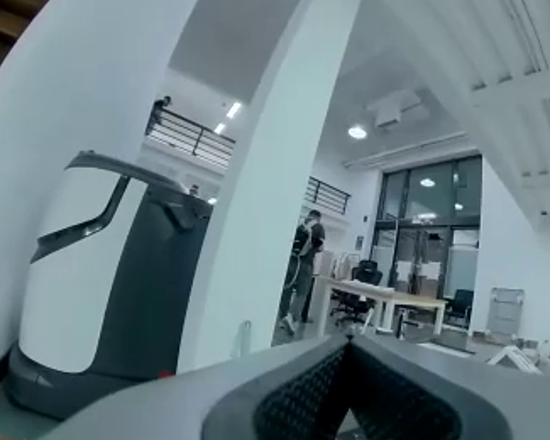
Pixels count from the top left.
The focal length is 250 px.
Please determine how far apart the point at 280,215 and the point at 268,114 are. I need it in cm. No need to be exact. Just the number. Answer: 30
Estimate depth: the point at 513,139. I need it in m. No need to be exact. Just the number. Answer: 1.87
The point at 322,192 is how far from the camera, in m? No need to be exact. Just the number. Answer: 7.27
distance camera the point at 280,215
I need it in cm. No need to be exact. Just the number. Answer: 73
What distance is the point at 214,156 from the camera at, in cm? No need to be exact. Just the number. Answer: 649
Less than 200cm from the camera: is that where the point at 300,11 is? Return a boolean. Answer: true
